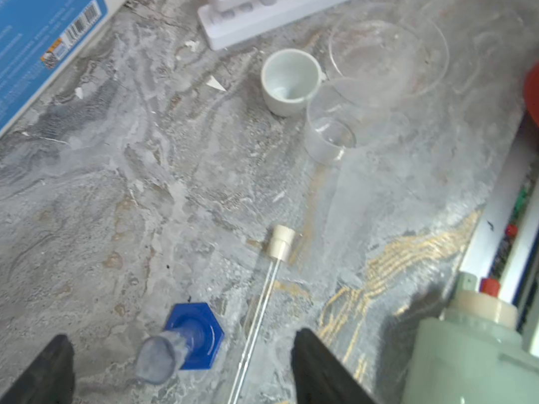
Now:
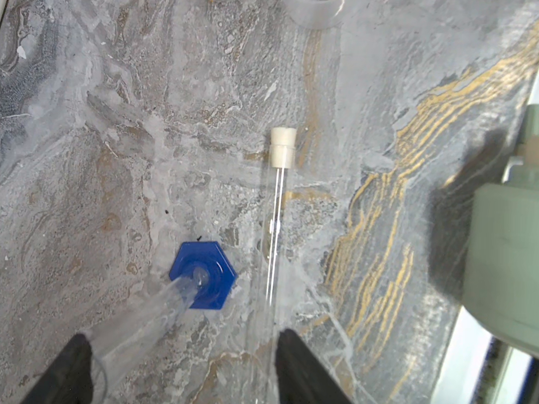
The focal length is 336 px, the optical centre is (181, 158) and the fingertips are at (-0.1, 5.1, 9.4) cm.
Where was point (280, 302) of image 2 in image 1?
[249, 379]
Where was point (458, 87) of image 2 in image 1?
[415, 241]
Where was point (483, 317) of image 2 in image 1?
out of view
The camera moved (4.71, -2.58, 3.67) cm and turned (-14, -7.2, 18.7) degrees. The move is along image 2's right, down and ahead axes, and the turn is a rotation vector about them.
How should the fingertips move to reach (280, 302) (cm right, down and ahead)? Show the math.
In image 1: (249, 379)
Lens distortion: small, but non-square pixels can throw off triangulation
Estimated depth: about 20.2 cm
Right of the camera: about 6.0 cm
Down from the camera: about 8.1 cm
From the fingertips = (right, down, depth) - fingertips = (6.0, 8.1, 20.2) - (-0.1, 5.1, 9.4) = (6.1, 3.0, 10.8) cm
If I closed now, would that point be between the fingertips? no
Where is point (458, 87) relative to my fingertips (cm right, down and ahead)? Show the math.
In image 1: (415, 241)
Lens distortion: small
Without the rotation = (415, 241) rotated by (14, 7.2, -18.7) degrees = (485, 69)
Disparity in x = 485 - 458 = 27 px
Pixels from centre = 485 - 181 = 304 px
Depth = (focal length * move right - pixels from centre * move ahead) / disparity = (336 * 4.71 - 304 * 3.67) / 27 = (1582.56 - 1115.68) / 27 = 466.88 / 27 = 17.3 cm
Right of the camera: about 14.3 cm
Down from the camera: about -3.5 cm
From the fingertips = (right, down, depth) - fingertips = (14.3, -3.5, 17.3) - (-0.1, 5.1, 9.4) = (14.4, -8.6, 7.9) cm
If I closed now, would that point be between the fingertips? no
